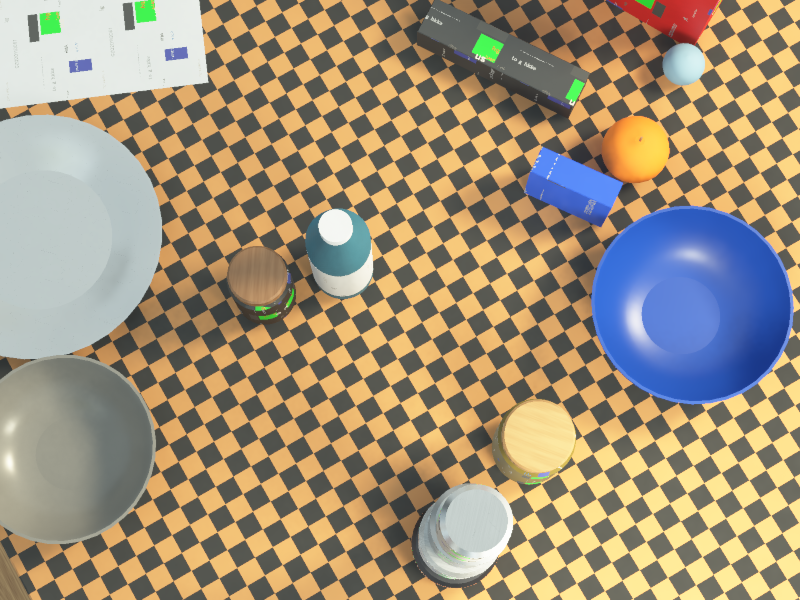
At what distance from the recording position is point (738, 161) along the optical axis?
5.117 feet

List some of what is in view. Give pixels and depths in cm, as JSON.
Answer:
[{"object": "jar", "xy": [533, 441], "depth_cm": 138.5}]

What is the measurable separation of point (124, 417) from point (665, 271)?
558 millimetres

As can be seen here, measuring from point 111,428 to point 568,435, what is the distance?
1.488 feet

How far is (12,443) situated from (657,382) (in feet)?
2.085

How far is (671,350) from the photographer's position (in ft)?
4.980

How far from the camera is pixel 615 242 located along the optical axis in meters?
1.476

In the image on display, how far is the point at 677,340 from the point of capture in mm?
1520

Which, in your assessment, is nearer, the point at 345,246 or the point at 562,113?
the point at 345,246

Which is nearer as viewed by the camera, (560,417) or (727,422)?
(560,417)

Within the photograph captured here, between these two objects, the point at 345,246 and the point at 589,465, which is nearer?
the point at 345,246

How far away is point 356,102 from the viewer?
5.158 feet

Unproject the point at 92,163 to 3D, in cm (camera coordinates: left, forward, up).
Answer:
(31.3, 154.9, 13.9)

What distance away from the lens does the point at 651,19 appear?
1.571m

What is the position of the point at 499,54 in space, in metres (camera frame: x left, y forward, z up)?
(-0.101, 1.540, 0.248)

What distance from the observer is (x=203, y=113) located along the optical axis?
1570 millimetres

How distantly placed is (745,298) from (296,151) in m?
0.478

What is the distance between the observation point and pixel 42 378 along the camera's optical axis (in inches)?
58.63
